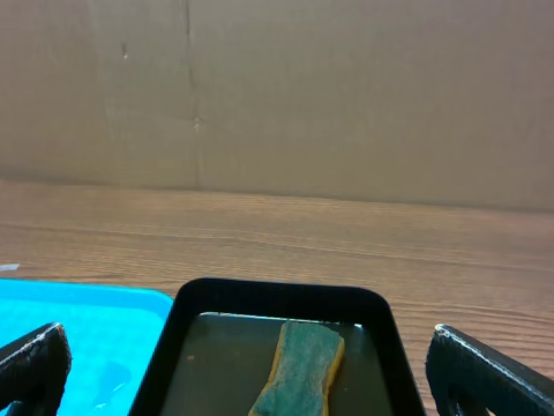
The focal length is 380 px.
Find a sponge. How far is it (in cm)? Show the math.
Location: (297, 364)
Opposite edges: (272, 366), (333, 381)
Span in the image = sqrt((333 - 272)**2 + (381 - 366)**2) = 63 px
Real span ~ 4.6 cm
Depth = focal length * real span / span in the image = 380 * 4.6 / 63 = 27.7 cm
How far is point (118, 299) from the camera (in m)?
0.382
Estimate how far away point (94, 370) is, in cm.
30.7
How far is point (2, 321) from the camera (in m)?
0.359
